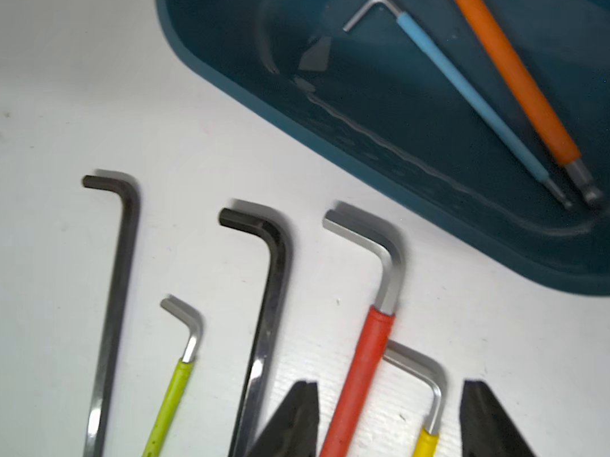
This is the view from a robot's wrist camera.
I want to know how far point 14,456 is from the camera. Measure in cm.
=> About 30.8 centimeters from the camera.
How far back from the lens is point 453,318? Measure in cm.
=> Estimated at 18.8 centimeters.
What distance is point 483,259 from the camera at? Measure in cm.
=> Estimated at 18.1 centimeters.
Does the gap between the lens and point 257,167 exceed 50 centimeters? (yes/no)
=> no
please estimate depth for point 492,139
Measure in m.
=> Around 0.173 meters.
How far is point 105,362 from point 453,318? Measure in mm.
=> That's roughly 212 millimeters.
